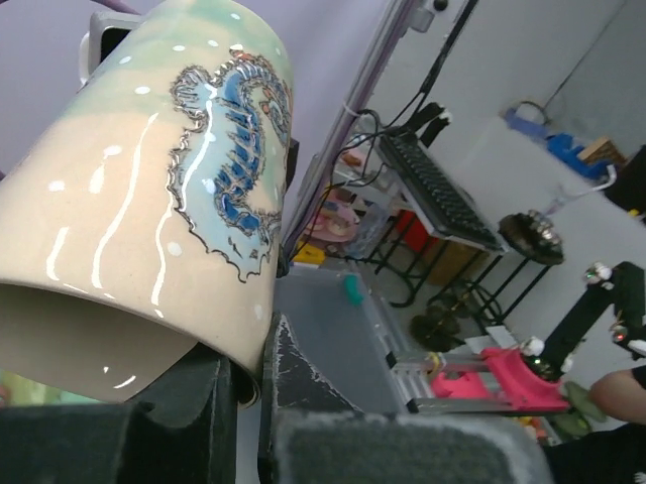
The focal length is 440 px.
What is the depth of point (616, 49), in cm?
244.6
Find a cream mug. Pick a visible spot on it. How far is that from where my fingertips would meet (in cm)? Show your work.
Where the fingertips would meet: pixel (252, 317), depth ≈ 14.8 cm
Cream mug: pixel (104, 267), depth ≈ 9.2 cm
Ahead = object depth − fingertip depth = 9.2 − 14.8 = -5.6 cm
Right of the fingertips ≈ -2.9 cm
Down from the fingertips ≈ -2.0 cm
Distance = √(ahead² + right² + down²) = √((-5.6)² + (-2.9)² + (-2.0)²) = 6.6 cm
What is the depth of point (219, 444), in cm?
7.2
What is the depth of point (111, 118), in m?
0.12
